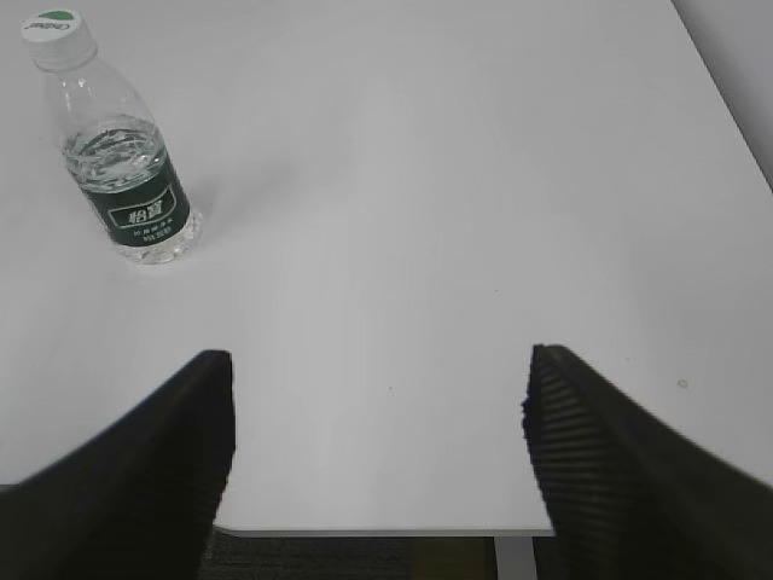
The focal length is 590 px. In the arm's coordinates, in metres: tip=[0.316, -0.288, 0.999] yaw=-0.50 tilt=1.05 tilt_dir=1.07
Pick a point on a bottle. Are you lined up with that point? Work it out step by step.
Bottle: at (111, 141)
Going straight down, the gripper lands at: (374, 578)
Error right in the picture ≈ -0.156 m
Error up in the picture ≈ 0.220 m
Picture right, in the arm's axes = (cos(yaw), sin(yaw)) = (cos(-0.50), sin(-0.50)) = (0.878, -0.479)
Picture up, in the arm's axes = (-sin(yaw), cos(yaw)) = (0.479, 0.878)
Move = error right · picture right + error up · picture up = -0.156 · (0.878, -0.479) + 0.220 · (0.479, 0.878) = (-0.032, 0.268) m
New position = tip + move = (0.316, -0.288) + (-0.032, 0.268) = (0.284, -0.020) m
Length of the move = √((-0.032)² + 0.268²) = 0.270 m
Lined up (within 0.02 m)? 0.270 ≥ 0.02, so no
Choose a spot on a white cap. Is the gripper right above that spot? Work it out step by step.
White cap: at (60, 42)
Going straight down, the gripper lands at: (374, 578)
Error right in the picture ≈ -0.161 m
Error up in the picture ≈ 0.226 m
Picture right, in the arm's axes = (cos(yaw), sin(yaw)) = (cos(-0.50), sin(-0.50)) = (0.878, -0.479)
Picture up, in the arm's axes = (-sin(yaw), cos(yaw)) = (0.479, 0.878)
Move = error right · picture right + error up · picture up = -0.161 · (0.878, -0.479) + 0.226 · (0.479, 0.878) = (-0.033, 0.276) m
New position = tip + move = (0.316, -0.288) + (-0.033, 0.276) = (0.283, -0.012) m
Length of the move = √((-0.033)² + 0.276²) = 0.278 m
Lined up (within 0.02 m)? 0.278 ≥ 0.02, so no
